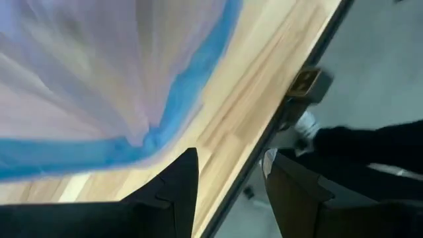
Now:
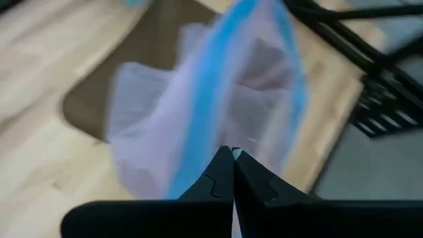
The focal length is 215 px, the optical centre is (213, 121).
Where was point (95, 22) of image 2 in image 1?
out of view
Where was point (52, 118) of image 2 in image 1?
out of view
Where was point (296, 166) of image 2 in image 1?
[291, 30]
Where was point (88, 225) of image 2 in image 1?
on the gripper
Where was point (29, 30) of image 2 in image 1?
out of view
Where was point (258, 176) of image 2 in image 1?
on the gripper
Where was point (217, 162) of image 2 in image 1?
on the gripper
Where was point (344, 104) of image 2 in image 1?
out of view
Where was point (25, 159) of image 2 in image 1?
out of view
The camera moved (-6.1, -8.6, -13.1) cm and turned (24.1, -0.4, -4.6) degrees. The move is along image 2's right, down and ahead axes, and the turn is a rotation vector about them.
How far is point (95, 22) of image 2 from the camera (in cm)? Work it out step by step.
In image 1: out of view, so can't triangulate
Depth by eye ≈ 47.4 cm
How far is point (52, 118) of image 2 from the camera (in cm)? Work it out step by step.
In image 1: out of view, so can't triangulate
Depth by eye ≈ 40.1 cm
